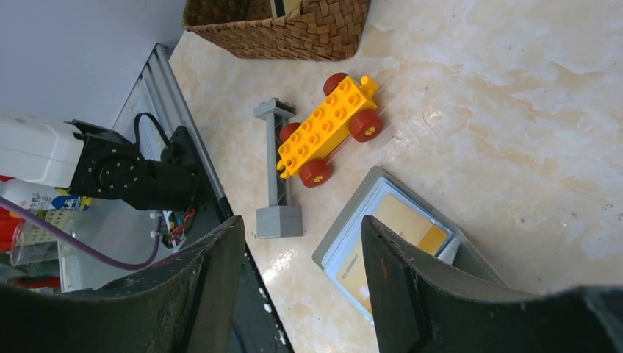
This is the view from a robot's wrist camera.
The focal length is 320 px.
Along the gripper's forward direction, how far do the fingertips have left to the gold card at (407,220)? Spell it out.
Five centimetres.
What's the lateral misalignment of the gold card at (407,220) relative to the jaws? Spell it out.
Right: seven centimetres.
